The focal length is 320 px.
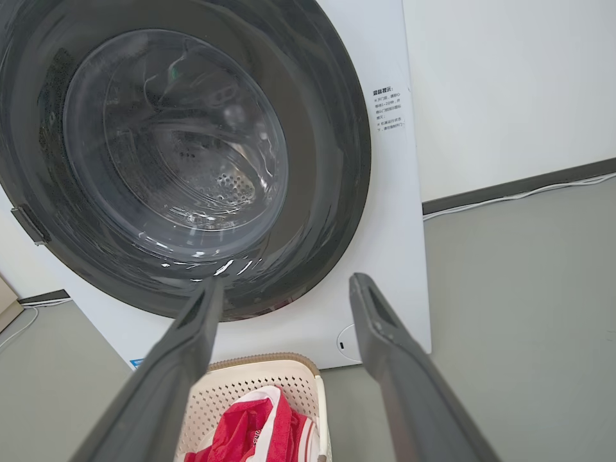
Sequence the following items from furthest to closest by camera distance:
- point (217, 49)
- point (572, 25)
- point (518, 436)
point (572, 25) → point (518, 436) → point (217, 49)

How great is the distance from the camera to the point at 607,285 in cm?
65.6

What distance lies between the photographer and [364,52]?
370 millimetres

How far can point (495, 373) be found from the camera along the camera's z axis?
0.55 metres

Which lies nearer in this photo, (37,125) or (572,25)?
(37,125)

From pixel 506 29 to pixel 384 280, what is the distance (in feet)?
2.50

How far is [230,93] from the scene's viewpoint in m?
0.39

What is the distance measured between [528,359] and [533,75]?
753mm

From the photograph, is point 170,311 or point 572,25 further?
point 572,25

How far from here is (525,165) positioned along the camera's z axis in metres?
1.02

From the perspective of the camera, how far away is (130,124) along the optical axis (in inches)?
16.53

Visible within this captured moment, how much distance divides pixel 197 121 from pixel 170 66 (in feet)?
0.23

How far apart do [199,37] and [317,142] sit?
0.549 feet

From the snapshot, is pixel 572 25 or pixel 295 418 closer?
pixel 295 418

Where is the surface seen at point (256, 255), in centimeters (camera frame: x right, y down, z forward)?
(-7.8, 3.6, 46.4)

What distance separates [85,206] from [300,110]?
346 millimetres

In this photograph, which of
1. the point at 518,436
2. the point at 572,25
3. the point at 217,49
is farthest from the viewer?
the point at 572,25

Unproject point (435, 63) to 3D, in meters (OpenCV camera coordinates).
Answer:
(0.329, -0.434, 0.869)

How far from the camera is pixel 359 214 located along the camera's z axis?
0.42m

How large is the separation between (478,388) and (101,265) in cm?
65.0

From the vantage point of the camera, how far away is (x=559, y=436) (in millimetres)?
441

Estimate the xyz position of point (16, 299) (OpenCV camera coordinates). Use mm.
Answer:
(-1305, 301, 1252)

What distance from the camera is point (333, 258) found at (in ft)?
1.49
